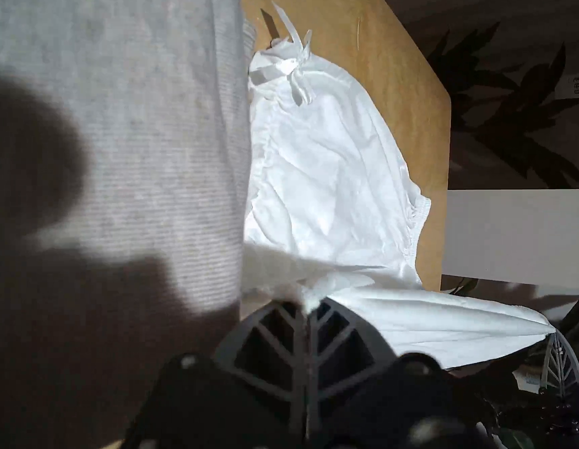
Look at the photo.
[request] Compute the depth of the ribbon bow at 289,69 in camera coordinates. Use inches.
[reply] 8.5 in
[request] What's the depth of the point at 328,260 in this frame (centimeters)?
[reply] 27.3 cm
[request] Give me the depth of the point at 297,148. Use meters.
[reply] 0.235 m
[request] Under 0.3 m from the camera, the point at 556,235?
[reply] no
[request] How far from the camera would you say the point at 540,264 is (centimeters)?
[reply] 62.2 cm
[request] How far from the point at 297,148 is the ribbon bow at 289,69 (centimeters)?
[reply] 5.5 cm
